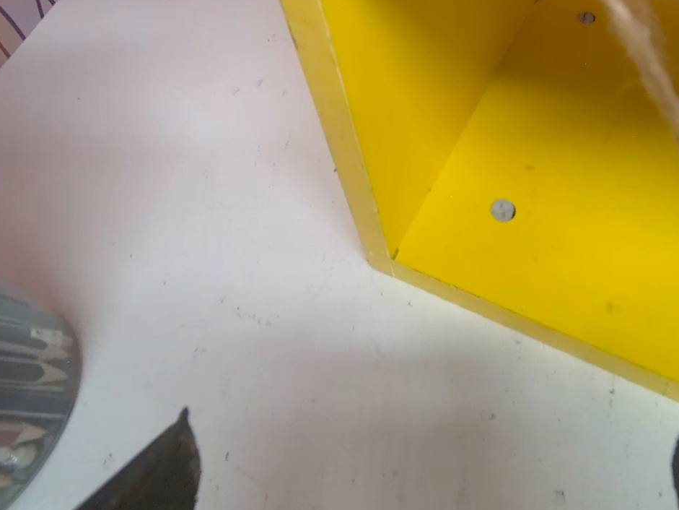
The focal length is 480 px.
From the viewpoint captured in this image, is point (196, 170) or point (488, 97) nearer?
point (488, 97)

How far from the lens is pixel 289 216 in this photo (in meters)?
0.22

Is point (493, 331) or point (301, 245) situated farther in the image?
point (301, 245)

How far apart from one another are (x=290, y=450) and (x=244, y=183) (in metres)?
0.11

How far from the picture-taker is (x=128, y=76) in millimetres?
303

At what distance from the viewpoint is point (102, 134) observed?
279 mm

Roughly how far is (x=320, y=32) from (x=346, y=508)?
0.13 m

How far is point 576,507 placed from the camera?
141mm

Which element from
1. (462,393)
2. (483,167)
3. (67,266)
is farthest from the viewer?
(67,266)

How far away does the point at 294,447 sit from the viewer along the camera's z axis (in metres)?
0.17

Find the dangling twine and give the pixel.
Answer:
(645, 66)

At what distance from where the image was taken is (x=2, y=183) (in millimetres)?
276

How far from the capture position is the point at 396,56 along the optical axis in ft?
0.44

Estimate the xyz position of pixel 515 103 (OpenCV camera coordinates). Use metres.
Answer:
(0.080, -0.064, 0.203)

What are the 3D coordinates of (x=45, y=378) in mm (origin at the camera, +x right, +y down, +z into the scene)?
(-94, 36, 190)

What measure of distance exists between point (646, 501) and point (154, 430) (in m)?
0.16

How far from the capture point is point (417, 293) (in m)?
0.19

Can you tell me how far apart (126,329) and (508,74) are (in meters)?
0.19
